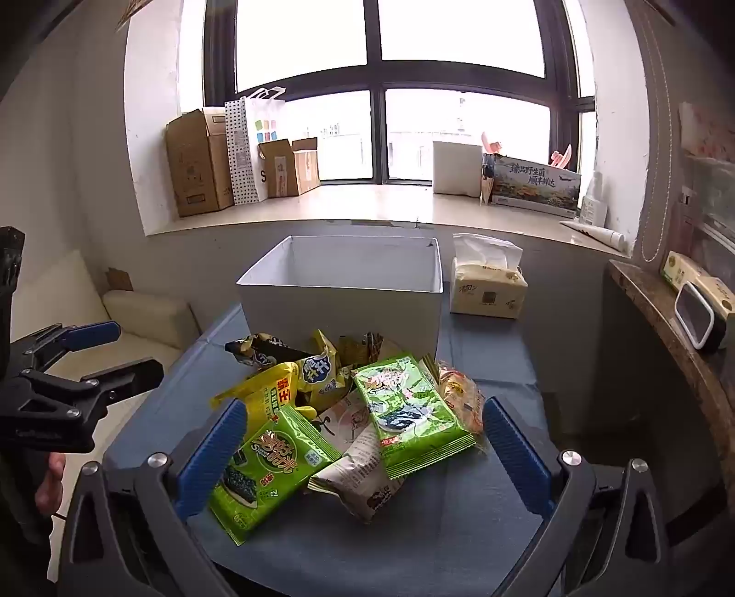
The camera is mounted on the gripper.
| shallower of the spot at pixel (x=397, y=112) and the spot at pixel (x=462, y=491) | the spot at pixel (x=462, y=491) |
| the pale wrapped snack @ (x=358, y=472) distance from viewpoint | 8.5 in |
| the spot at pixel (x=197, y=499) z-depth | 2.5 in |
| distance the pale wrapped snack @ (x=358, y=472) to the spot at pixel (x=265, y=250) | 23.9 in |
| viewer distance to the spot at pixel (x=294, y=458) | 9.5 in |
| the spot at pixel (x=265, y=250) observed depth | 26.8 in |
